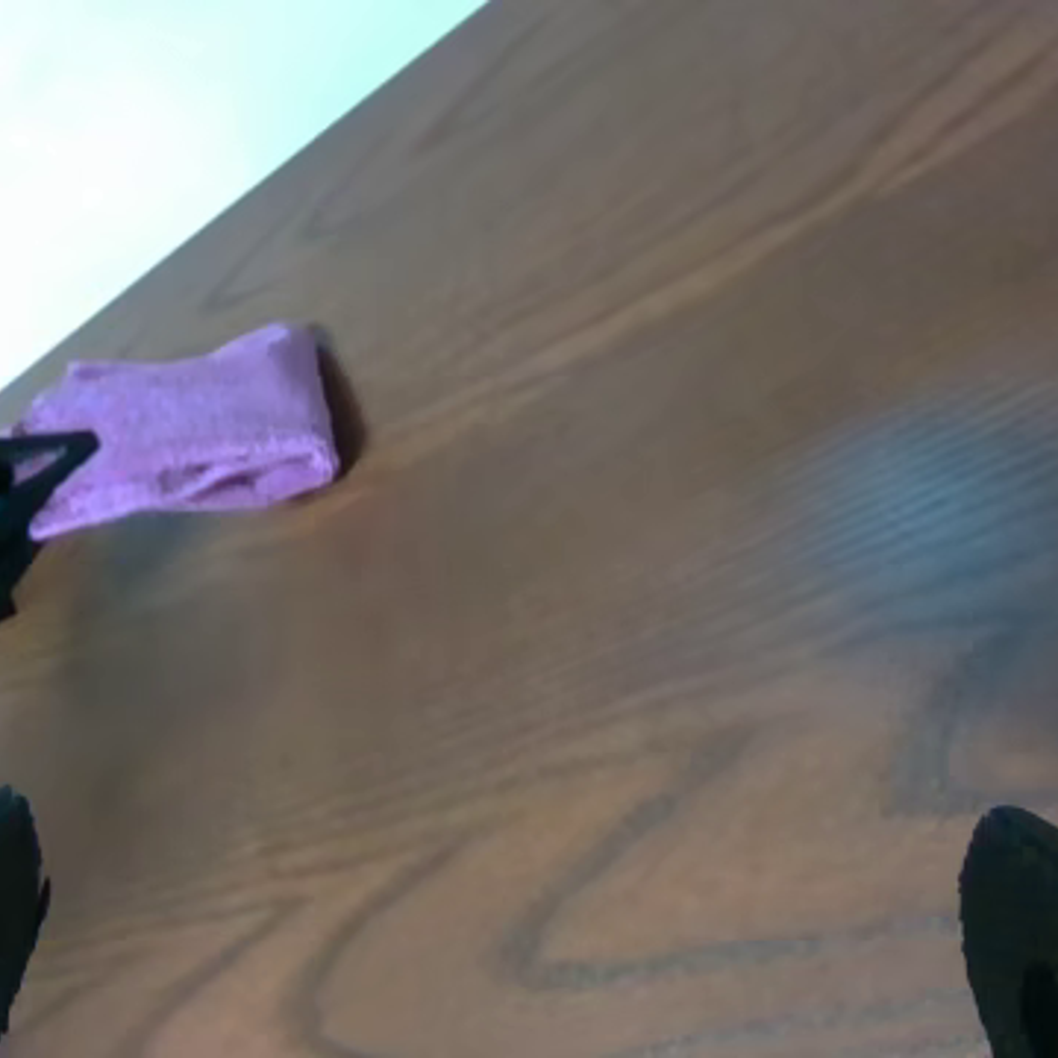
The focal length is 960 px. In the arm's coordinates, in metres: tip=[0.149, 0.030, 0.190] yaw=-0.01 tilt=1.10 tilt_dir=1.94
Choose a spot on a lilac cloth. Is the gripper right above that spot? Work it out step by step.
Lilac cloth: at (213, 424)
Where the gripper would land: (982, 1012)
Gap right in the picture ≈ -0.279 m
Gap up in the picture ≈ 0.267 m
Picture right, in the arm's axes = (cos(yaw), sin(yaw)) = (cos(-0.01), sin(-0.01)) = (1.000, -0.010)
Picture up, in the arm's axes = (-sin(yaw), cos(yaw)) = (0.010, 1.000)
Move = gap right * picture right + gap up * picture up = -0.279 * (1.000, -0.010) + 0.267 * (0.010, 1.000) = (-0.276, 0.270) m
Target = tip + move = (0.149, 0.030) + (-0.276, 0.270) = (-0.127, 0.300) m
Length of the move = sqrt((-0.276)^2 + 0.270^2) = 0.386 m
Lined up (within 0.02 m)? 0.386 >= 0.02, so no
